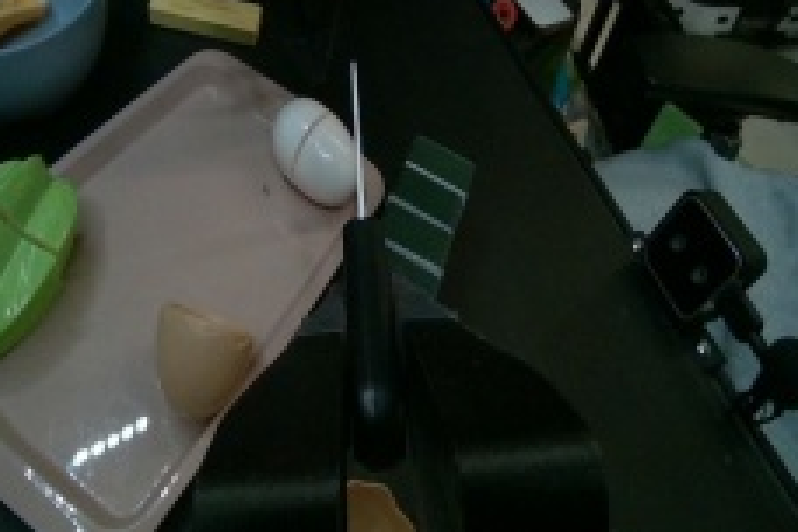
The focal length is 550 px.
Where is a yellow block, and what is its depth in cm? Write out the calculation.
Location: (211, 12)
Endpoints: (152, 2), (258, 27)
Size in the image = sqrt((258 - 152)**2 + (27 - 2)**2) = 109 px
Real size ~ 8.5 cm
Distance from the camera = focal length * real size / size in the image = 550 * 8.5 / 109 = 42.9 cm
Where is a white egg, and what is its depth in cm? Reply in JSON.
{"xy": [323, 145], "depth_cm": 34.6}
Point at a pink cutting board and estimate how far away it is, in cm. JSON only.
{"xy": [120, 460], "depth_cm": 26.4}
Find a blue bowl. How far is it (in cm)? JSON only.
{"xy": [15, 78], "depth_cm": 32.8}
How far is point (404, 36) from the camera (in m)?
0.495
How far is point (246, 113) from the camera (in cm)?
40.0
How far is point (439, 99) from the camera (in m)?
0.455
